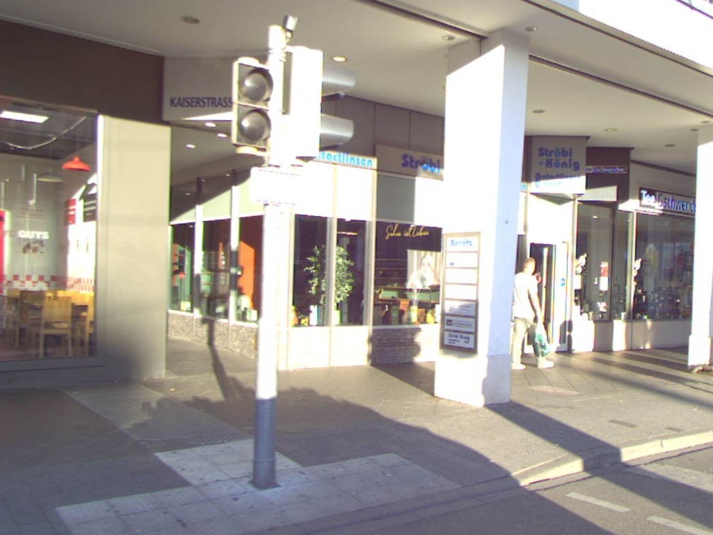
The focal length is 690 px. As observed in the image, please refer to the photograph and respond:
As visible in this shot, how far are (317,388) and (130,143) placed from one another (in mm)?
3829

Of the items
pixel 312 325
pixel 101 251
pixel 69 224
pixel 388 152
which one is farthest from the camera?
pixel 69 224

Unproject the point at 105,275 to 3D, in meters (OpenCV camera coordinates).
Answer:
(-3.12, 0.10, 8.79)

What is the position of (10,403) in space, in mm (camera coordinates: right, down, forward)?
(-3539, 1339, 7244)

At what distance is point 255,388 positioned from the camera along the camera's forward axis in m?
8.49

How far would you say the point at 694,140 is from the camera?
13518 millimetres

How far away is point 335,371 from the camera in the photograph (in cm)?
1001

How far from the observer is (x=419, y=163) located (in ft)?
38.4

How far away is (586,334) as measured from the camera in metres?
14.4

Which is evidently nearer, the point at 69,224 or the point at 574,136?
the point at 69,224

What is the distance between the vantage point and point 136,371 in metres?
9.03

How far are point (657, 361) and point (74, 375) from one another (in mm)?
9890

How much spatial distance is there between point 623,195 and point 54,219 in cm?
1106

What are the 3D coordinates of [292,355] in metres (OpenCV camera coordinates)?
(-0.93, 1.25, 10.30)

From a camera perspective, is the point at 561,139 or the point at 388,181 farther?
the point at 561,139

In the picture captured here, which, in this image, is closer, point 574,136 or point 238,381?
point 238,381

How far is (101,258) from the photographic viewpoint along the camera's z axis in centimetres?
880

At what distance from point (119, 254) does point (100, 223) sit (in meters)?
0.44

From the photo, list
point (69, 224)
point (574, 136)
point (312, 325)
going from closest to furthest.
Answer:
point (312, 325), point (69, 224), point (574, 136)

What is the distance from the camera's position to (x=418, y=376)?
9.73 meters

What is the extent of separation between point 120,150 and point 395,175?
4.45 metres

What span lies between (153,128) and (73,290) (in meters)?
3.57

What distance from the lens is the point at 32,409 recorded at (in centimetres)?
695
